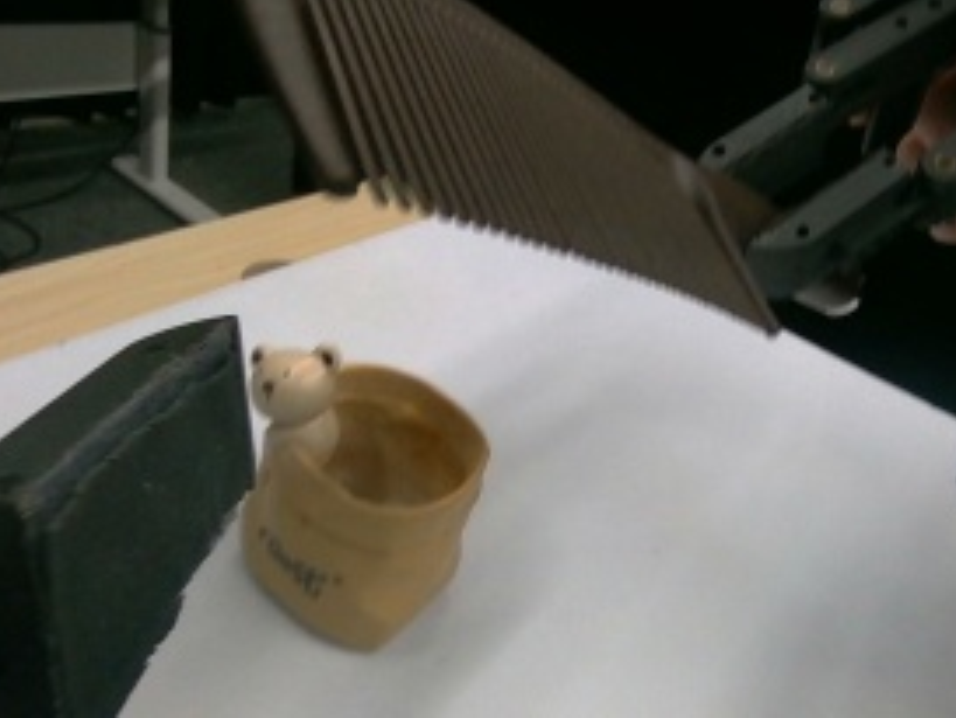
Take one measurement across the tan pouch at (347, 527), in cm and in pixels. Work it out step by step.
Real span: about 9.4 cm
Edges: (281, 600), (458, 406)
Apparent span = sqrt((458 - 281)^2 + (600 - 406)^2) = 263 px
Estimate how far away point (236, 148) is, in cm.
210.0
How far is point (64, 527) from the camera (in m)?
0.06
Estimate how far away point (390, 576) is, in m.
0.26
